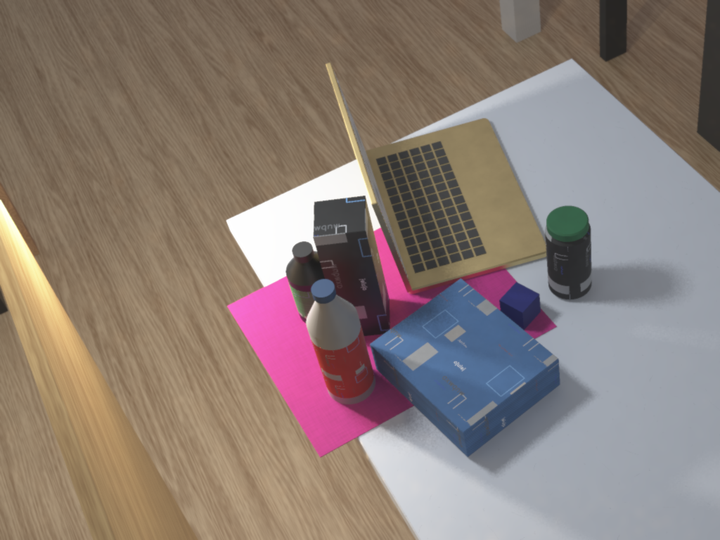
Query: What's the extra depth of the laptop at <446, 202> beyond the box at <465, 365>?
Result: 27 centimetres
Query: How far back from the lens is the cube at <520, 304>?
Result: 156 centimetres
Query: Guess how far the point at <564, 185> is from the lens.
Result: 176 centimetres
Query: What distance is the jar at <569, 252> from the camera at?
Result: 152 centimetres
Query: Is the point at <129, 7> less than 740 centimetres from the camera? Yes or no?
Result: Yes
